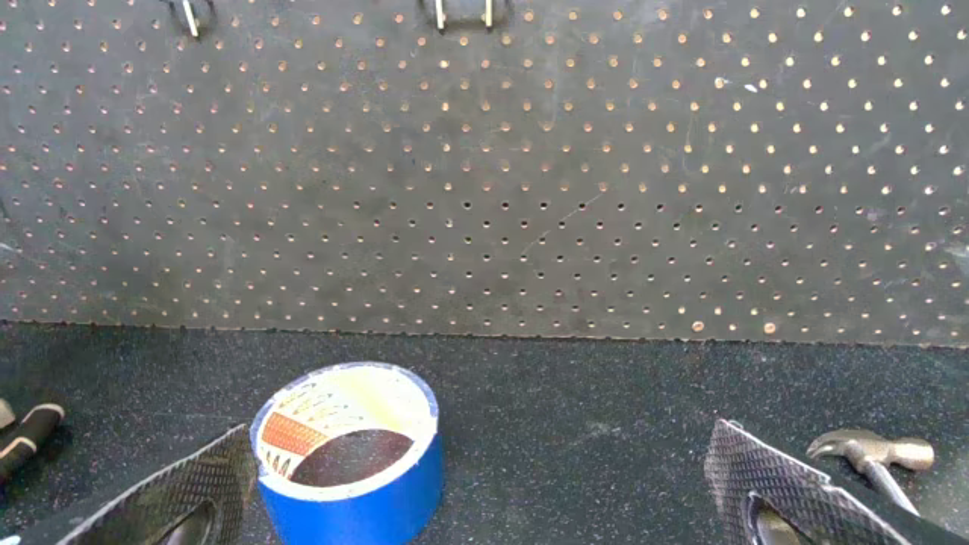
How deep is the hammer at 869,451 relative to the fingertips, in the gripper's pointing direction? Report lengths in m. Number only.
0.119

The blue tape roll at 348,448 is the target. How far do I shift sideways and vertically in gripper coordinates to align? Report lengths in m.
left: 0.081 / down: 0.153

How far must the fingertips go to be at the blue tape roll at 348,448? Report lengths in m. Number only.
0.218

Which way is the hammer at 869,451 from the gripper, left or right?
right

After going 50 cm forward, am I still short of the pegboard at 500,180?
no

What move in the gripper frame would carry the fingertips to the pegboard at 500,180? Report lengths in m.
right: 0.008 / down: 0.027 / forward: 0.249

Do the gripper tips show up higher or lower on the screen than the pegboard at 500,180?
lower

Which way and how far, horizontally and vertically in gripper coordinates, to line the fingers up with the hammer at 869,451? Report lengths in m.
right: 0.207 / down: 0.135

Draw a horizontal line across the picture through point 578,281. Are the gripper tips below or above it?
below

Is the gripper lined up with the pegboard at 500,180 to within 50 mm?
yes

